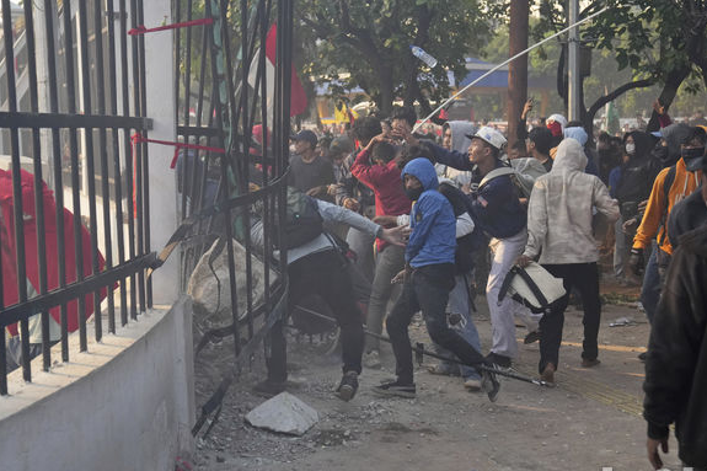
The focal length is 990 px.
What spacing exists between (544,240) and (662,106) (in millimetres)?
7208

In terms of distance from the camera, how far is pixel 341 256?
676 cm

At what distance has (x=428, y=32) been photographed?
52.4ft

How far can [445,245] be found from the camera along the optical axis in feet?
22.0

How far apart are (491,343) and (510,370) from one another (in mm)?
1071

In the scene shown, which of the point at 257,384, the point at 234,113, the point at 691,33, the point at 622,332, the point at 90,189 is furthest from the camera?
the point at 691,33

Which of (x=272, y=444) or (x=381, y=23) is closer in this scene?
(x=272, y=444)

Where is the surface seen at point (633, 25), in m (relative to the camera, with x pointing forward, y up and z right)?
(15.42, 3.27, 4.36)

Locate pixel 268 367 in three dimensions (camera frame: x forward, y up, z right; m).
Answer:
(6.47, -0.86, -0.55)

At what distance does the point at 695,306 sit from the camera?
2921mm

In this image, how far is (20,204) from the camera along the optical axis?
3278mm

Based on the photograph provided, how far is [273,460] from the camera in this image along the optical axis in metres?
5.28

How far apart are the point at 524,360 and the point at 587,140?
12.0ft

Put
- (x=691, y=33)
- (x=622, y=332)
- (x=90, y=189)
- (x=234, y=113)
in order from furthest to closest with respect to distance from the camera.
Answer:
(x=691, y=33) → (x=622, y=332) → (x=234, y=113) → (x=90, y=189)

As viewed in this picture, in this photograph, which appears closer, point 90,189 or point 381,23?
point 90,189

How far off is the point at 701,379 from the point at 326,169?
745 centimetres

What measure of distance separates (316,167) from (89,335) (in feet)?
20.2

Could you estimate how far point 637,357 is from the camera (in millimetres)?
8032

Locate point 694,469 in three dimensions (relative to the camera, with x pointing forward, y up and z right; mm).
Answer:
(3050, -723, 1053)

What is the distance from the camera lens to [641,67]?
624 inches

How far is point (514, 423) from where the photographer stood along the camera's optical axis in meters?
6.19

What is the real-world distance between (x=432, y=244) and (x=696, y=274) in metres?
3.81

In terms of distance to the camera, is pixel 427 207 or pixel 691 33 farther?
pixel 691 33
